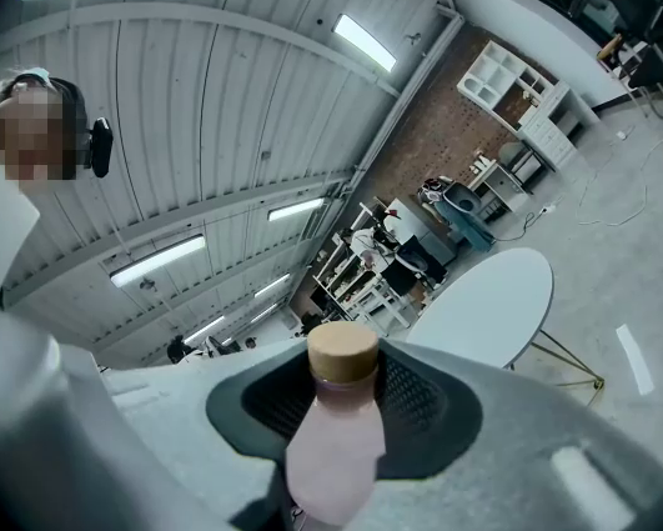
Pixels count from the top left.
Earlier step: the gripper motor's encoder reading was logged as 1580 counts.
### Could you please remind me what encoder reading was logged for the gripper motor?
The logged encoder reading was 1580 counts.

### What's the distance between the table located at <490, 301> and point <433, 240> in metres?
2.99

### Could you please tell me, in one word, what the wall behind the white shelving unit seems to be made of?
Brick

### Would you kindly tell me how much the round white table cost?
I'm sorry, but the table's price can't be told from this photo.

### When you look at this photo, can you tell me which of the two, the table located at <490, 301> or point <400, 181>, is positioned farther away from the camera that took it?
point <400, 181>

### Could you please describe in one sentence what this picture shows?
A tilted wide-angle view shows a pinkish bottle-shaped object with a tan top close to the camera, in a large room with a round white table, desks, shelves and ceiling lights.

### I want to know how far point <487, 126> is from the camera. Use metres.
1.99

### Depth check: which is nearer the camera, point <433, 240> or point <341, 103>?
point <341, 103>

